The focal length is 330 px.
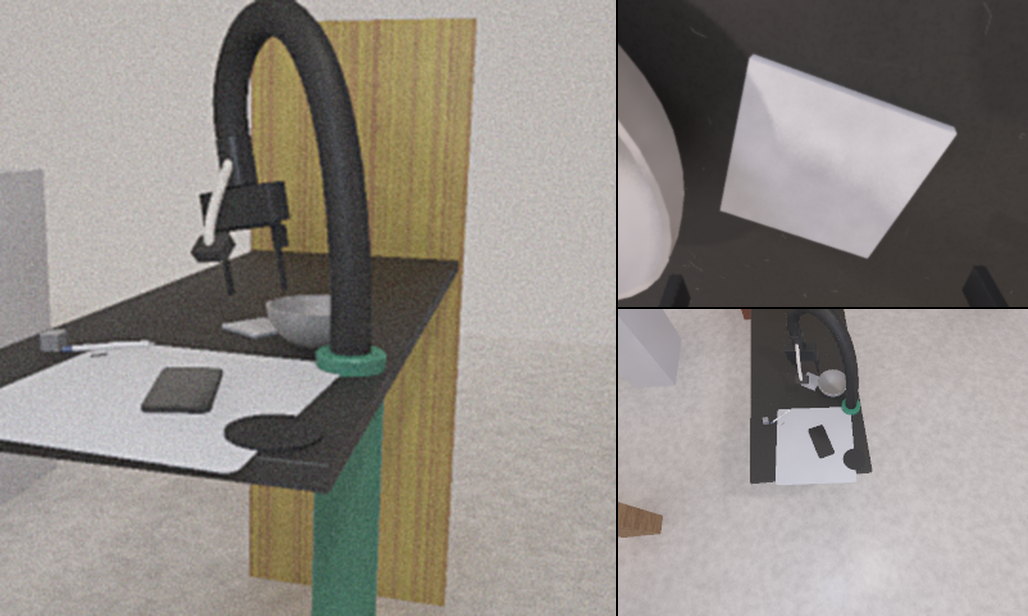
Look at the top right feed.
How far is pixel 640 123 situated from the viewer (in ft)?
0.299

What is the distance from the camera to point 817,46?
0.124 meters

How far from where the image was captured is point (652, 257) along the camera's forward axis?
135mm

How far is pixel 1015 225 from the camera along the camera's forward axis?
160mm

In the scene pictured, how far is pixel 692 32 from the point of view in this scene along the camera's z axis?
0.412 feet

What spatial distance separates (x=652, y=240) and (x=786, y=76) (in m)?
0.095

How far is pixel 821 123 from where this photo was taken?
13.5 cm

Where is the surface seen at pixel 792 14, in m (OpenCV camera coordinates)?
(-0.011, -0.048, 0.119)

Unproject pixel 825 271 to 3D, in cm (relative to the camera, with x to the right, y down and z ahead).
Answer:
(0.2, 7.2, 19.5)

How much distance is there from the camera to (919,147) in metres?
0.136

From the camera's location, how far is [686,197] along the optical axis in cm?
17.4

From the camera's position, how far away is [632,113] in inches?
3.52

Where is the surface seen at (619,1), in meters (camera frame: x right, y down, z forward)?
(-0.075, -0.055, 0.122)
